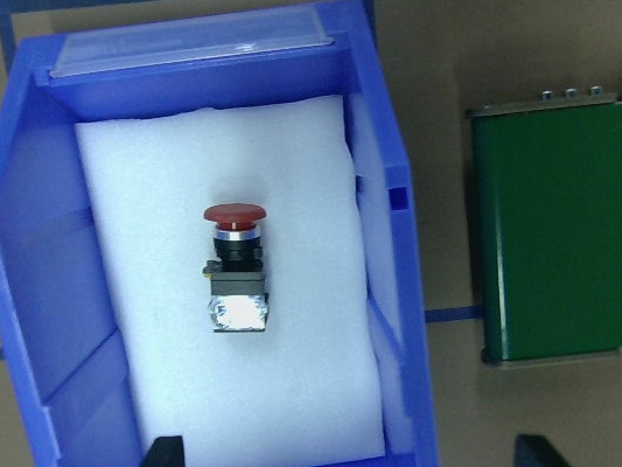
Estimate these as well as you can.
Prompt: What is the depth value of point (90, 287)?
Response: ~33.4 centimeters

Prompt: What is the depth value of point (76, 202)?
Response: ~32.9 centimeters

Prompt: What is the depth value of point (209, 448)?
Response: ~37.6 centimeters

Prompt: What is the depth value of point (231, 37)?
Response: ~30.4 centimeters

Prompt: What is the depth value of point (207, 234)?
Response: ~35.4 centimeters

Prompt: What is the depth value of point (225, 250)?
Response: ~32.6 centimeters

